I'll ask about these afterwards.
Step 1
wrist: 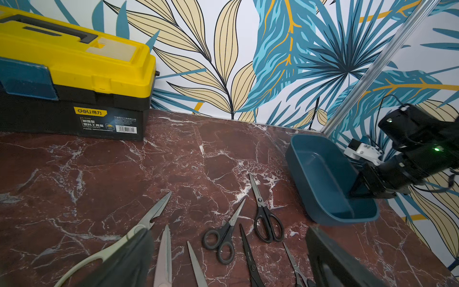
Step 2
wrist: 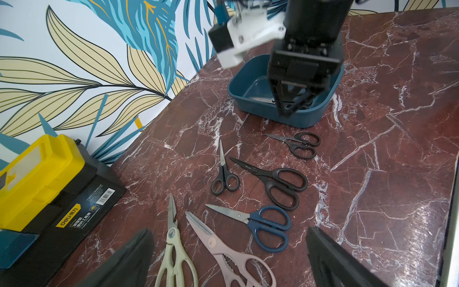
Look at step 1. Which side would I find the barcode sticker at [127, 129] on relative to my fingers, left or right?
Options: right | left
left
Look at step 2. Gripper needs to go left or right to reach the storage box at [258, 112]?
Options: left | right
right
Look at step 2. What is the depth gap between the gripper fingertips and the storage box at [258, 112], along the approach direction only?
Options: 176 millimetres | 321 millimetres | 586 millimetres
321 millimetres
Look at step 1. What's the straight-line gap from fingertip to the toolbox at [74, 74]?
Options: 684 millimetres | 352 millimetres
352 millimetres
